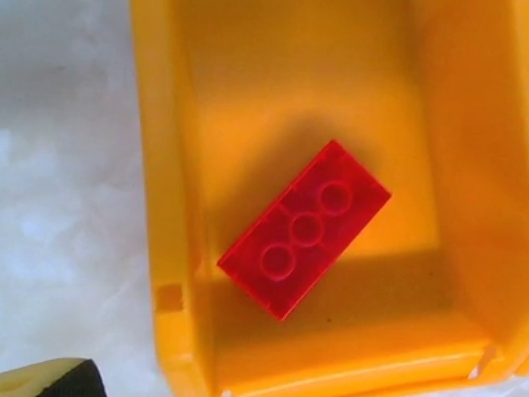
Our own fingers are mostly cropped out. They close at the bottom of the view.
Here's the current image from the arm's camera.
From the hand's current position, the orange container located at (314, 8) is to the left.
The distance between the camera and the red lego comes out to 0.20 m.
The gripper's remaining advance to be level with the orange container located at (314, 8) is 0.17 m.
To bring the tool in line with the red lego, nudge it left.
